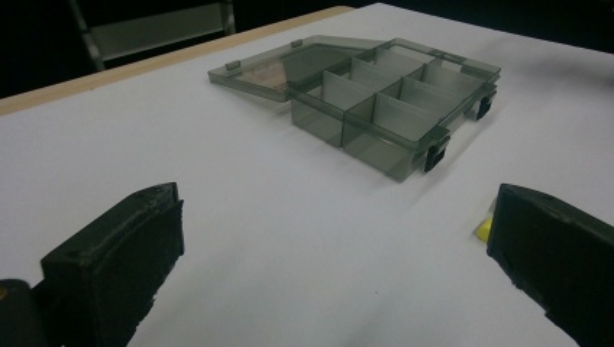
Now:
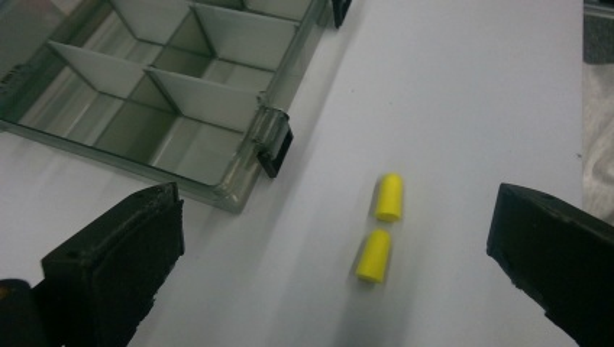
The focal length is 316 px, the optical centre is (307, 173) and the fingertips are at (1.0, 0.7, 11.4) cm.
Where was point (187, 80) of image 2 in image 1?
[398, 102]
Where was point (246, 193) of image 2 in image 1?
[409, 173]
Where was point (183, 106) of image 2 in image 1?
[379, 121]
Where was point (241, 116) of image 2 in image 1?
[417, 133]
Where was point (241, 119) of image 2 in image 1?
[415, 135]
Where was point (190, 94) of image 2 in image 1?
[390, 114]
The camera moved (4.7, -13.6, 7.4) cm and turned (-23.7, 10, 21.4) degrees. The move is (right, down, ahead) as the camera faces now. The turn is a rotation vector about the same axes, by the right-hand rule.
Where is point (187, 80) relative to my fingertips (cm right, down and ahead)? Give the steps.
In image 1: (398, 102)
Lens distortion: small
With the camera's turn undone = (398, 102) rotated by (23.7, -10, -21.4) degrees = (289, -78)
Shift in y = -78 - 80 = -158 px
Pixels from centre = -78 - 173 = -251 px
Depth = (focal length * move down - pixels from centre * move ahead) / shift = (316 * (-13.6) - (-251) * 7.4) / (-158) = (-4297.6 - (-1857.4)) / (-158) = -2440.2 / (-158) = 15.4 cm
Right of the camera = (x - centre x) * depth / focal length = (187 - 307) * 15.4 / 316 = -5.8 cm
Down from the camera = (y - centre y) * depth / focal length = (80 - 173) * 15.4 / 316 = -4.5 cm
Offset = (right, down, depth) - fingertips = (-5.8, -4.5, 15.4) - (1.0, 0.7, 11.4) = (-6.8, -5.2, 4.0) cm
Between the fingers? no
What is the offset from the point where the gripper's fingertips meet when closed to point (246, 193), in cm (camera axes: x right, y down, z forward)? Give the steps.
In image 1: (409, 173)
Lens distortion: small
With the camera's turn undone = (409, 173) rotated by (23.7, -10, -21.4) degrees = (326, 9)
Shift in y = 9 - 193 = -184 px
Pixels from centre = 9 - 173 = -164 px
Depth = (focal length * move down - pixels from centre * move ahead) / shift = (316 * (-13.6) - (-164) * 7.4) / (-184) = (-4297.6 - (-1213.6)) / (-184) = -3084 / (-184) = 16.8 cm
Right of the camera = (x - centre x) * depth / focal length = (246 - 307) * 16.8 / 316 = -3.2 cm
Down from the camera = (y - centre y) * depth / focal length = (193 - 173) * 16.8 / 316 = 1.1 cm
Offset = (right, down, depth) - fingertips = (-3.2, 1.1, 16.8) - (1.0, 0.7, 11.4) = (-4.2, 0.4, 5.4) cm
Between the fingers? no
